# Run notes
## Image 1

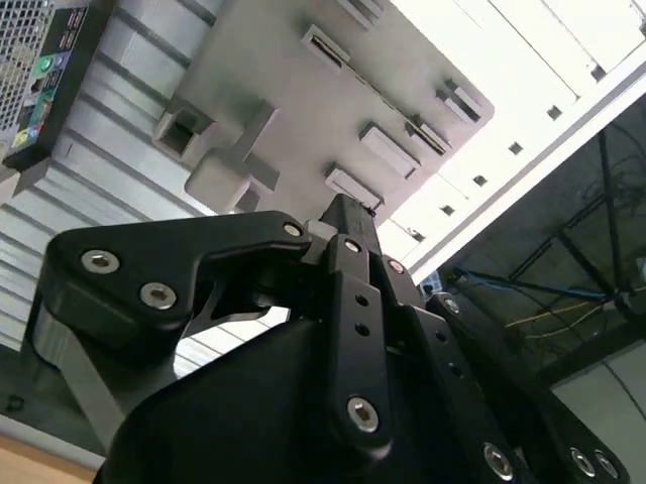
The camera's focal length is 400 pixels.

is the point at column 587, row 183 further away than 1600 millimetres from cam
no
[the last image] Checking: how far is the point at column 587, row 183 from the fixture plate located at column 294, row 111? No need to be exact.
1232 millimetres
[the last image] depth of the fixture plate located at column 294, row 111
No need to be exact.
334 millimetres
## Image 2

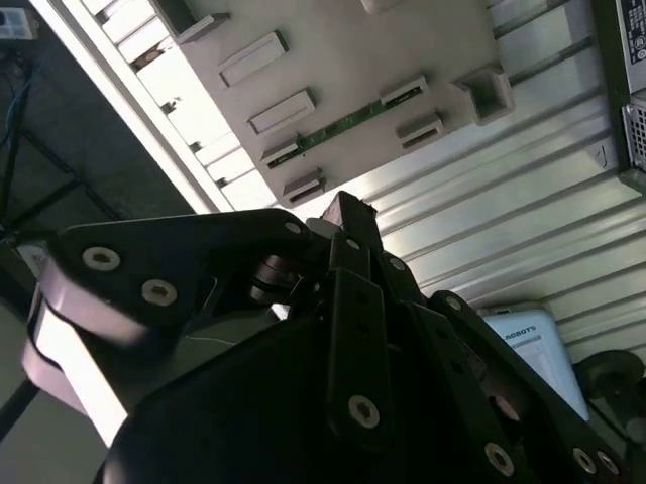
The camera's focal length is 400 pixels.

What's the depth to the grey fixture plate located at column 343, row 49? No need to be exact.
307 millimetres
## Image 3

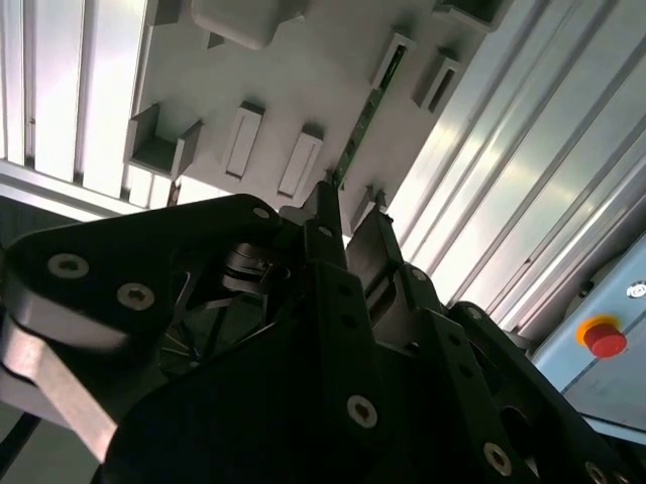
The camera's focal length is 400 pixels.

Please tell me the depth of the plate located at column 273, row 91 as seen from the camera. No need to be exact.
286 millimetres
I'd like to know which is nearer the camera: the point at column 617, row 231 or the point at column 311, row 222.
the point at column 311, row 222
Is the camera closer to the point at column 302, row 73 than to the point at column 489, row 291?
yes
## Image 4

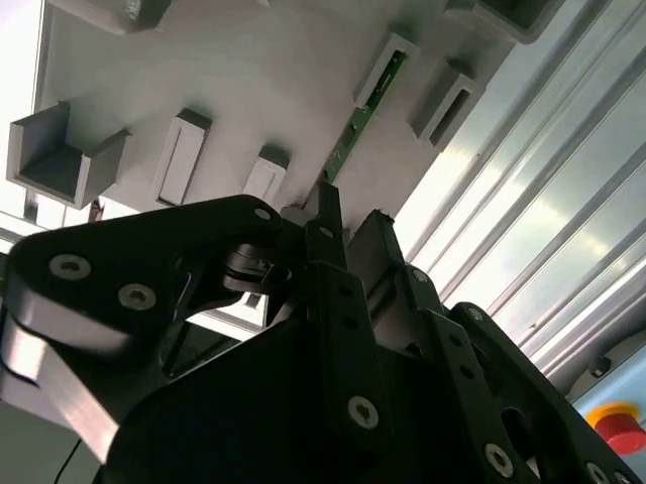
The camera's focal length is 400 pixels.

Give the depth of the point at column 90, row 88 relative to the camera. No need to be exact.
211 millimetres
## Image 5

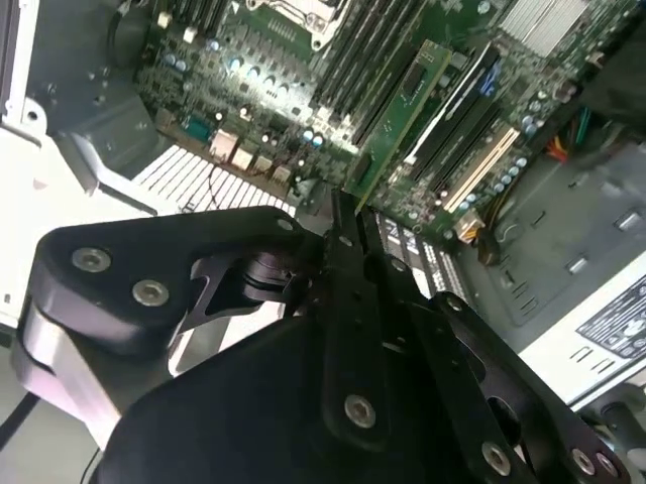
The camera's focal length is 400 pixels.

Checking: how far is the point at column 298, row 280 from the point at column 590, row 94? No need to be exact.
284 millimetres
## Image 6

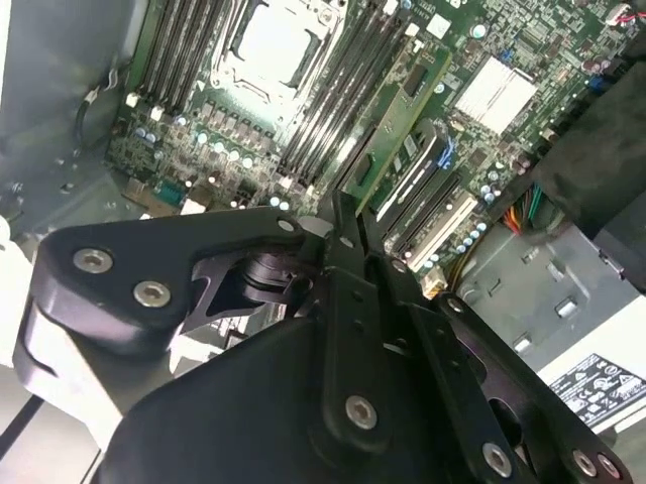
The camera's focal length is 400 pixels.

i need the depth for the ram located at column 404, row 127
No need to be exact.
157 millimetres
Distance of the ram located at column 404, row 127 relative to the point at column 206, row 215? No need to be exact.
93 millimetres
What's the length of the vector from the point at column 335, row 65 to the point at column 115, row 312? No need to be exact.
275 millimetres
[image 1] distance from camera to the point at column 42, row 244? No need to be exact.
425 millimetres
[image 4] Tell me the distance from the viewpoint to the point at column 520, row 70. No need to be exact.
207 millimetres
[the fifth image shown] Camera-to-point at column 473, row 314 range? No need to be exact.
119 millimetres
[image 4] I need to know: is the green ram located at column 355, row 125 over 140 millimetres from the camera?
yes
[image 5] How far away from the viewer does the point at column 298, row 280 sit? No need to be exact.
115 millimetres
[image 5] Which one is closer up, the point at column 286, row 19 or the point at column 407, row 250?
the point at column 286, row 19
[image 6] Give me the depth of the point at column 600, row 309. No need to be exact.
232 millimetres
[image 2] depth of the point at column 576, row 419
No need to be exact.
90 millimetres
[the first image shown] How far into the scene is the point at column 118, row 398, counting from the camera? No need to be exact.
64 millimetres
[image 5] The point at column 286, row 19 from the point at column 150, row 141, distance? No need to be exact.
137 millimetres
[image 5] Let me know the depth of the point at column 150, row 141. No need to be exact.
296 millimetres
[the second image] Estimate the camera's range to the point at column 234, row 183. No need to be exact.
380 millimetres
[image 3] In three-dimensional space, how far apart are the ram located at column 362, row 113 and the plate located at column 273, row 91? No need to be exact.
67 millimetres
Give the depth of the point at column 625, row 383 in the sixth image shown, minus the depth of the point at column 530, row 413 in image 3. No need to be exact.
153 millimetres
